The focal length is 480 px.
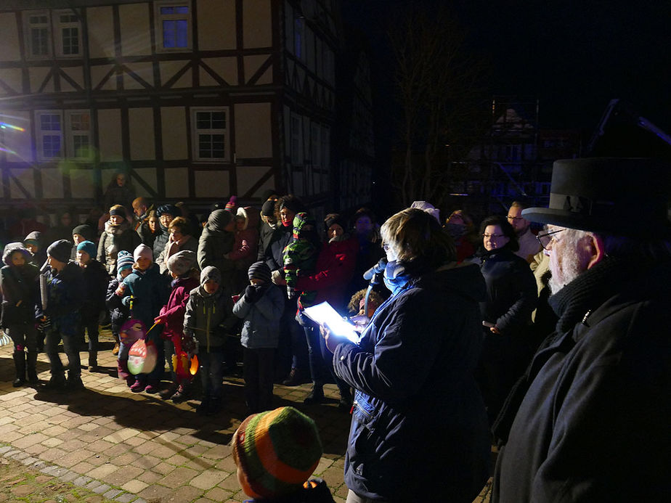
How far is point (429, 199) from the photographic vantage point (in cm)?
2675

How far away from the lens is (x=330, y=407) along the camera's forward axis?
17.7ft

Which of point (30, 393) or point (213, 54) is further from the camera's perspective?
point (213, 54)

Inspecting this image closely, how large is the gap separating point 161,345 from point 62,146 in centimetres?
1058

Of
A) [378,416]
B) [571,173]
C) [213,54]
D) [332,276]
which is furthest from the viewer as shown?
[213,54]

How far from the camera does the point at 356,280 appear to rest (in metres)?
6.39

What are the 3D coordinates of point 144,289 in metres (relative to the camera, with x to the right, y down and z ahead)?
(-2.37, 0.47, 5.96)

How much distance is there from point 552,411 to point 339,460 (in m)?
3.25

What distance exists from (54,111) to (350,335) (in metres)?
14.6

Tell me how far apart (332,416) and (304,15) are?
1282 centimetres

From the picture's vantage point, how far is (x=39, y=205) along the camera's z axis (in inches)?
559

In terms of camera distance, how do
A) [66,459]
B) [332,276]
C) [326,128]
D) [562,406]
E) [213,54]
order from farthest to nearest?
[326,128] → [213,54] → [332,276] → [66,459] → [562,406]

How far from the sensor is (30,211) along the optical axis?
13.2 m

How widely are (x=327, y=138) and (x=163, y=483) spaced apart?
1531cm

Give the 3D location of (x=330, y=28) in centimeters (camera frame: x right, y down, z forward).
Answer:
(-20, -839, 1812)

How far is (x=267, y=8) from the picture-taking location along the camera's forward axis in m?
12.2

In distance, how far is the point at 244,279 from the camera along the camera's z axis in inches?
280

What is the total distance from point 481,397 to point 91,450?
381cm

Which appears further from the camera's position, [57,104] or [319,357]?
[57,104]

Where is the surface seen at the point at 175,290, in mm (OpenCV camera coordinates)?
(-1867, 457, 5617)

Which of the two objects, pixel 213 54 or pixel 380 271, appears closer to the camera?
pixel 380 271

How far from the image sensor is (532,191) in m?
36.4

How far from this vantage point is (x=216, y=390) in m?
5.33
